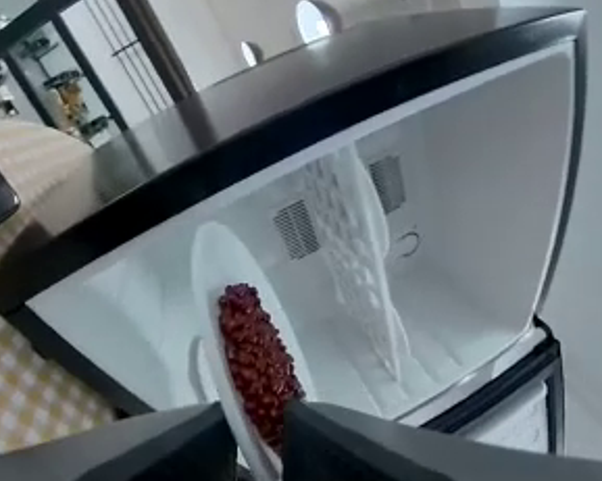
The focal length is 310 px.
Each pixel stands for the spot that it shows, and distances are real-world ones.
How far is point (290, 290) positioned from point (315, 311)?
67mm

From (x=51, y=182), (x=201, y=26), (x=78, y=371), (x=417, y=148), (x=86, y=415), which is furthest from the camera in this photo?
(x=201, y=26)

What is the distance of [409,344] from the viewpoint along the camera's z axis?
0.443 metres

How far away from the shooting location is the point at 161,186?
137 mm

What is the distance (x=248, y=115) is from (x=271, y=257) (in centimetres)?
29.1

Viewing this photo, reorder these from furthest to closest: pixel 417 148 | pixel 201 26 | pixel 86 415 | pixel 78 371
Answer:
pixel 201 26, pixel 417 148, pixel 86 415, pixel 78 371

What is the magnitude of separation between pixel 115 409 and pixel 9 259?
177 mm

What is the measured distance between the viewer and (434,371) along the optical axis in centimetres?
40.1

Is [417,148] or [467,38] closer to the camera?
[467,38]

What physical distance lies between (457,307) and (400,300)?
8.8cm

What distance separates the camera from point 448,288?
490 millimetres

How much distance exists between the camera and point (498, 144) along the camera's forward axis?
0.301m

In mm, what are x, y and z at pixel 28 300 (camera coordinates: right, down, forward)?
(-152, 35, 136)

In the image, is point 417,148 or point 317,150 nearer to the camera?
point 317,150

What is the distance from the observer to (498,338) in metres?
0.402

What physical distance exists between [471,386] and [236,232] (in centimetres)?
37.0

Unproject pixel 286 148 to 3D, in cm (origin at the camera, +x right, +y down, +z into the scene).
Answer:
(-0.7, -4.5, 15.0)

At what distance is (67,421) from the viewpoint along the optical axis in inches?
6.98

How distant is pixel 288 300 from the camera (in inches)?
19.11

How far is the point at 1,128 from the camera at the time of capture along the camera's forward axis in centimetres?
24.0

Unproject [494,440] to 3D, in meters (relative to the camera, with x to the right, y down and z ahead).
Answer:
(0.274, 0.271, 0.366)

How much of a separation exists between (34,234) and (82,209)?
4.8cm
